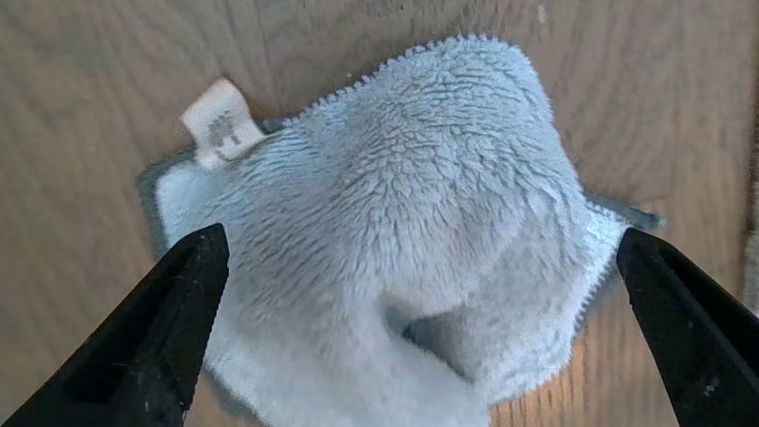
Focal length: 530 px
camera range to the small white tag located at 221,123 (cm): 15.6
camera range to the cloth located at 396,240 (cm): 13.7
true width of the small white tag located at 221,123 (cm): 1.9
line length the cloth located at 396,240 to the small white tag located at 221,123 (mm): 65
